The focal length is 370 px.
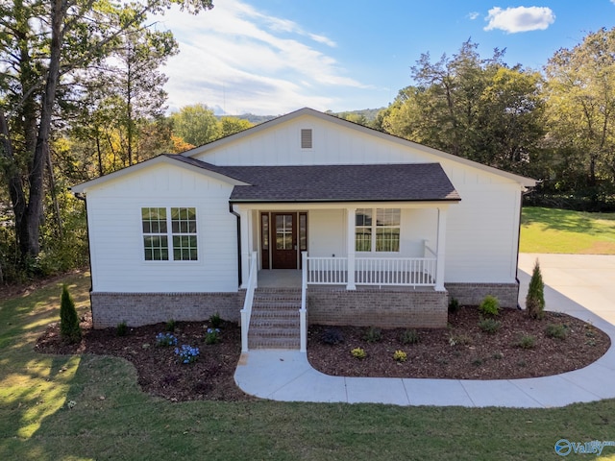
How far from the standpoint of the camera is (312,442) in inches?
214

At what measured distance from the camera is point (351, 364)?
26.3 ft

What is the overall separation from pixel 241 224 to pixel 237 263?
112cm

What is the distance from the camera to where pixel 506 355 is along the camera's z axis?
327 inches

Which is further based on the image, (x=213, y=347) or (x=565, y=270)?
(x=565, y=270)

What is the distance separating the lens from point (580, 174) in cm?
3388

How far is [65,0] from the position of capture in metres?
15.4

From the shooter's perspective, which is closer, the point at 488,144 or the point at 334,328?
the point at 334,328

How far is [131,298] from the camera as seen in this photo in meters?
10.5

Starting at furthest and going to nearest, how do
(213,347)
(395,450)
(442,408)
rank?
(213,347) > (442,408) > (395,450)

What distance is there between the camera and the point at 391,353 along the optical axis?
27.8 feet

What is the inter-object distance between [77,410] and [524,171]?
36.2 metres

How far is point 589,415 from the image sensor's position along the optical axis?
6.06 meters

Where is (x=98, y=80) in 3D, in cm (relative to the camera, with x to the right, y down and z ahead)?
(-1102, -793, 1947)

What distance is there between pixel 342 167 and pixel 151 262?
20.7 ft

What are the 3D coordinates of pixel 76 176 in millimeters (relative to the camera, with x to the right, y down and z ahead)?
(-12946, -3041, 20688)

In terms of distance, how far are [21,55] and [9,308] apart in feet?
36.2

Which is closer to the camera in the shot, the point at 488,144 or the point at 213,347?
the point at 213,347

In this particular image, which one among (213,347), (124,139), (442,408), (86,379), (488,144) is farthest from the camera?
(488,144)

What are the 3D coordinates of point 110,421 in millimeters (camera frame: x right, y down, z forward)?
(-3245, 3150, 6098)

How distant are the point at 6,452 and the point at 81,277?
12.9 meters

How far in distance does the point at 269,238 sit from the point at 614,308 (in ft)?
35.5

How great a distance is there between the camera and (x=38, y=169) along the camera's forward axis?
641 inches
